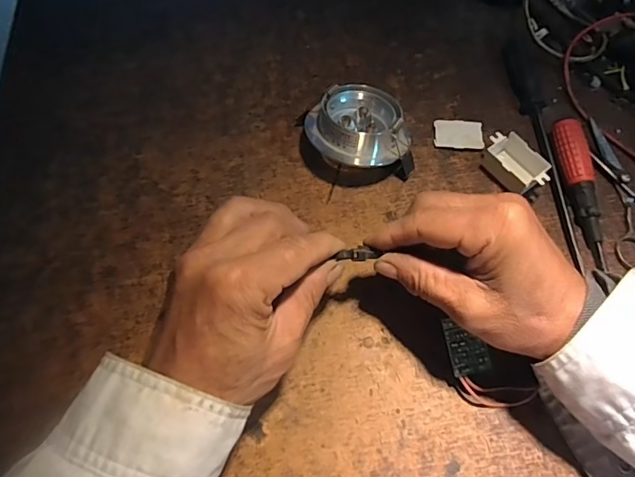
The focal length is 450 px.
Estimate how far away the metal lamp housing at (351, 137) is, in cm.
35.9
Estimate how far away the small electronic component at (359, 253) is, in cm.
28.3
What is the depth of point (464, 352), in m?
0.284
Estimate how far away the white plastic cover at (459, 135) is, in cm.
37.6
